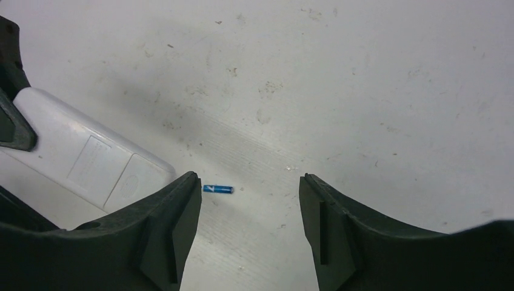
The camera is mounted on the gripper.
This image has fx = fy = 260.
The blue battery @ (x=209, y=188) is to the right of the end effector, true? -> No
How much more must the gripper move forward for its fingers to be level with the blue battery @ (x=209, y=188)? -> 11.6cm
